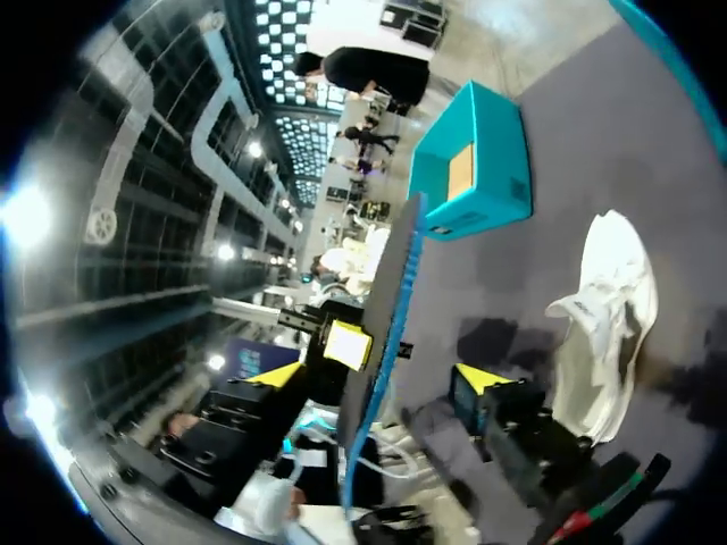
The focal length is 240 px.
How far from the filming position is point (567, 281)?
286 mm

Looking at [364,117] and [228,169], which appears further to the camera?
[364,117]

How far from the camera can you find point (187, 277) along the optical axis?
4.489 m

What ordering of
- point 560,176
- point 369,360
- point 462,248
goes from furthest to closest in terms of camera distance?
point 462,248 → point 560,176 → point 369,360

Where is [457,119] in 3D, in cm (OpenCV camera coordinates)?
(20.5, -41.9, 50.3)

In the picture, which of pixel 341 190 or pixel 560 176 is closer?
pixel 560 176

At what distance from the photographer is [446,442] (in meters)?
0.479

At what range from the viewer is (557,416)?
177mm

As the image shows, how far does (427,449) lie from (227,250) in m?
7.231

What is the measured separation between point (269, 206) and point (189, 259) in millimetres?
3399

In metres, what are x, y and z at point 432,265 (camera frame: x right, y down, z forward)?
(0.178, -0.047, 0.792)

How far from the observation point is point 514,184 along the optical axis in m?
0.363

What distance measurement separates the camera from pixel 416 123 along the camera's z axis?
12.510 feet

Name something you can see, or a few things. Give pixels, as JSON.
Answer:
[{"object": "box", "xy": [471, 176]}, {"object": "insole", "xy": [386, 307]}, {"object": "white shoe", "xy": [607, 318]}]

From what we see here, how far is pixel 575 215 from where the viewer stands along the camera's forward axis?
27.5cm

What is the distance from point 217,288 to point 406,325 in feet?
22.643

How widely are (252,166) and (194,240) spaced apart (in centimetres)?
302.9

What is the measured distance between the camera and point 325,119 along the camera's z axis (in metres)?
5.935
